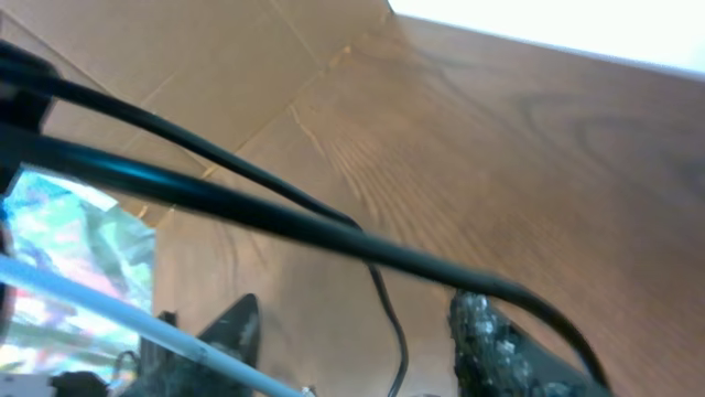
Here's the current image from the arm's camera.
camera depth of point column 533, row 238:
14.1 in
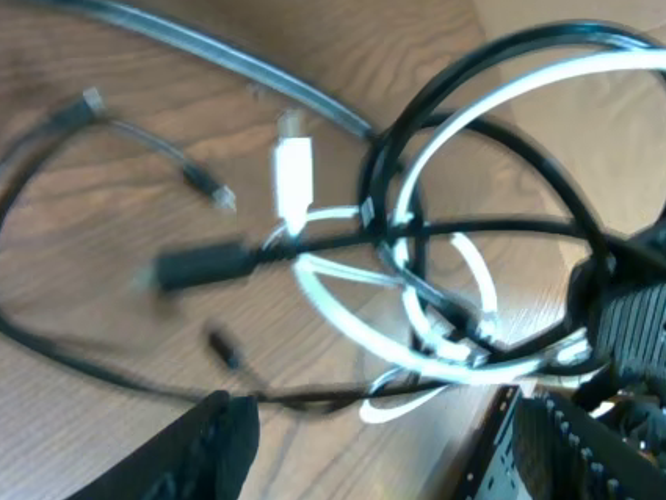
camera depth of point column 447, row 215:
23.9 in
